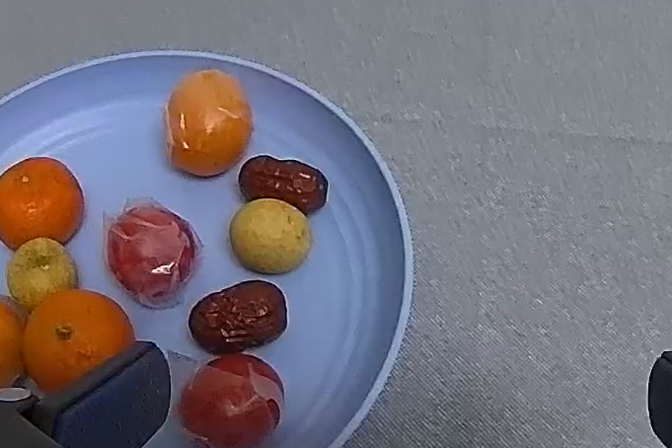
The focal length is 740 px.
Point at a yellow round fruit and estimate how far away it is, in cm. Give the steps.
Pixel: (270, 237)
Edges: (230, 236), (311, 236)
Span in pixels = 311 - 230 = 81 px
True span: about 2.8 cm
Distance from the camera = focal length * true span / span in pixels = 740 * 2.8 / 81 = 25.6 cm
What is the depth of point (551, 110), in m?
0.32
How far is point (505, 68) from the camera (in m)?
0.33
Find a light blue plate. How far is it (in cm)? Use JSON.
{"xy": [96, 117], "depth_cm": 28.7}
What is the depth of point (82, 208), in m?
0.26
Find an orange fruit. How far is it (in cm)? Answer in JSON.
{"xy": [35, 201], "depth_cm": 24.0}
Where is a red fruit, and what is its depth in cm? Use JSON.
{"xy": [232, 403], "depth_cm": 20.2}
